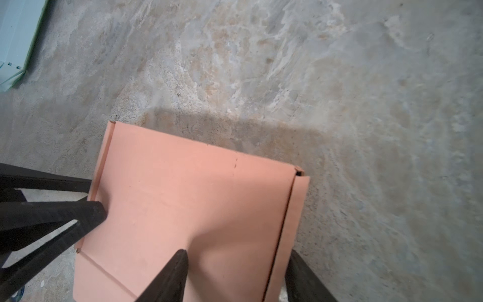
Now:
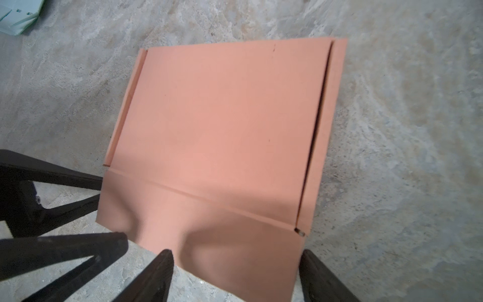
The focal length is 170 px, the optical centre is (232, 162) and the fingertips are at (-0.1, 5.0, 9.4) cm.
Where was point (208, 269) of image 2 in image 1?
out of view
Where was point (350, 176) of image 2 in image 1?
[323, 268]
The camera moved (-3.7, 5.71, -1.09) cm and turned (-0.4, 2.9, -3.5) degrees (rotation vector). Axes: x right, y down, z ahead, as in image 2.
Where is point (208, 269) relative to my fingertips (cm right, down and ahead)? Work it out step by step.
In image 1: out of view, so can't triangulate
Depth by eye ≈ 9.7 cm
Right of the camera ≈ -1.3 cm
Down from the camera ≈ 5.7 cm
From the fingertips = (right, down, depth) - fingertips = (-1.3, 5.7, 9.7) - (-0.1, 5.0, 9.4) = (-1.2, 0.7, 0.3) cm
Would closing now pinch that exact spot? yes
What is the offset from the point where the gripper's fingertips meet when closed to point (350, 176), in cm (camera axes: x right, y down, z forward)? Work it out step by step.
In image 1: (323, 268)
Lens distortion: small
With the camera's turn undone = (323, 268) rotated by (0.4, -2.9, 3.5) degrees = (306, 269)
Shift in y = 269 - 176 = 93 px
Pixels from centre = 269 - 162 = 107 px
Depth = (focal length * move down - pixels from centre * move ahead) / shift = (170 * 5.71 - 107 * (-1.09)) / 93 = (970.7 - (-116.63)) / 93 = 1087.33 / 93 = 11.7 cm
Right of the camera = (x - centre x) * depth / focal length = (350 - 232) * 11.7 / 170 = 8.1 cm
Down from the camera = (y - centre y) * depth / focal length = (176 - 162) * 11.7 / 170 = 1.0 cm
From the fingertips = (right, down, depth) - fingertips = (8.1, 1.0, 11.7) - (-0.1, 5.0, 9.4) = (8.2, -4.0, 2.3) cm
Would closing now pinch that exact spot? no
